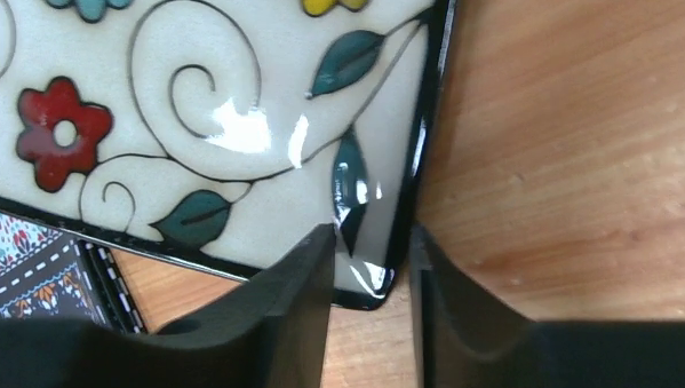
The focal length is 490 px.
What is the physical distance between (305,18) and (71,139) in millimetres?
97

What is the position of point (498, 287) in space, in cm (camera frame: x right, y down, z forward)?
(4.5, 2.7, 14.0)

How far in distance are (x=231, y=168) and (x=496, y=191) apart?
0.082 metres

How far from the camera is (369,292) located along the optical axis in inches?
6.21

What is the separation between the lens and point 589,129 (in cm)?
11.8

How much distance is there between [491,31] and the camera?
0.125 m

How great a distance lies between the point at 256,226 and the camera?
16.3 cm

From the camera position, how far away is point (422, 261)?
4.53 inches

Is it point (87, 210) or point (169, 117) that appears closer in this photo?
point (169, 117)

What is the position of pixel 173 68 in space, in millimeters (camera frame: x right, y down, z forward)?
(-52, -39, 156)

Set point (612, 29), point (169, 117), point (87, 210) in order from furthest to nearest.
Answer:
point (87, 210), point (169, 117), point (612, 29)

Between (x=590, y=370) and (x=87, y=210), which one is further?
(x=87, y=210)

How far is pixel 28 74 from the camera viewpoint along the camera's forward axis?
176 millimetres

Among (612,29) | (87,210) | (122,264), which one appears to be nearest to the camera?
(612,29)

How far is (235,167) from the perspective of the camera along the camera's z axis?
159 mm

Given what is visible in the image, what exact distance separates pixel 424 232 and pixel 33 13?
14.7 cm

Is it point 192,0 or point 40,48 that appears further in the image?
point 40,48

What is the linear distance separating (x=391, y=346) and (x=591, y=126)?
95mm

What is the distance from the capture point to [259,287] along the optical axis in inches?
3.85

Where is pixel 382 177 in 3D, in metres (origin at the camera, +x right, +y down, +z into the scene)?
(0.012, -0.005, 0.143)

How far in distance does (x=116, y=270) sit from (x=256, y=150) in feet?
0.394

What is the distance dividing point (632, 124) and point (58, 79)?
0.582 ft

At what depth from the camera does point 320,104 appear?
5.63 inches
